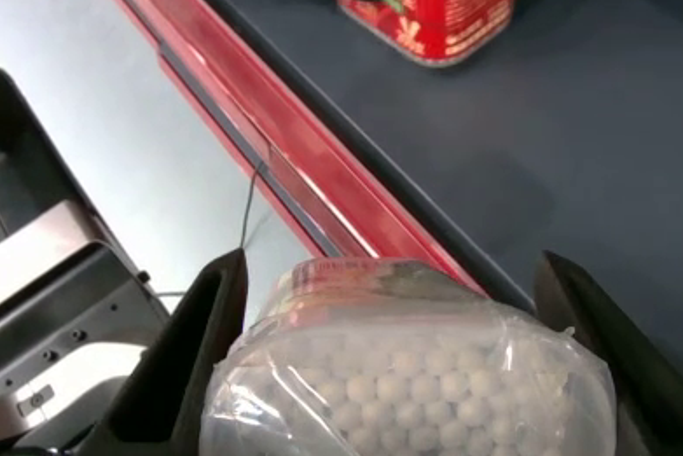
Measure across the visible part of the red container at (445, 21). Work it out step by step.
Physical size: about 6.7 cm
Edge pixels: (360, 21), (507, 21)
Apparent size = 507 - 360 = 147 px
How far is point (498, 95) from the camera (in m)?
0.26
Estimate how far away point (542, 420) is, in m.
0.09
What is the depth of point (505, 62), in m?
0.26
